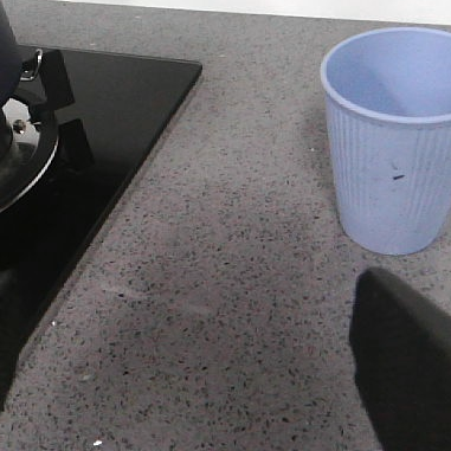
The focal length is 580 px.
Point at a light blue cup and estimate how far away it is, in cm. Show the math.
Location: (411, 90)
Endpoints: (345, 230), (432, 29)
Span in the image = √((432 - 345)² + (230 - 29)²) = 219 px
True span ≈ 12.0 cm
Depth = focal length · true span / span in the image = 580 · 12.0 / 219 = 31.8 cm
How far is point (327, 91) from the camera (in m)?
0.277
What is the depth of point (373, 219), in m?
0.312
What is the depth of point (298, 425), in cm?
26.9
